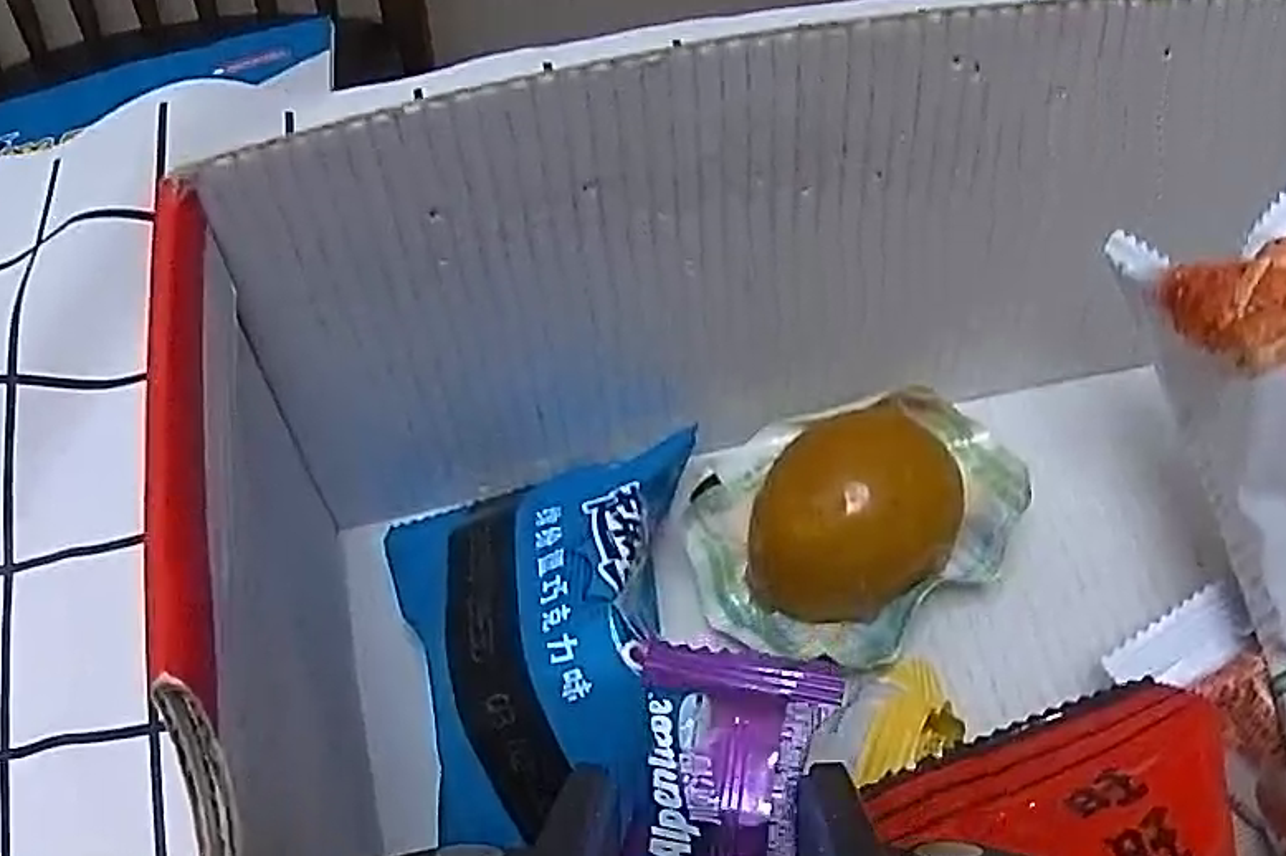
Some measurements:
Suppose a fan blew on the brown egg at pixel [862, 506] from the side that faces away from the centre of the picture. Which way would it get pushed, left or right? Left.
Which would a vertical shutter slit moving right-to-left across the frame expose last, the blue package at pixel [43, 118] or the brown egg at pixel [862, 506]? The blue package.
To make the brown egg at pixel [862, 506] as far from the camera as the blue package at pixel [43, 118], which way would the brown egg at pixel [862, 506] need to move, toward the camera or away from the camera? Away from the camera.
Which way does the blue package at pixel [43, 118] travel if it's shoved inward, toward the photo's middle, right or left? Right.
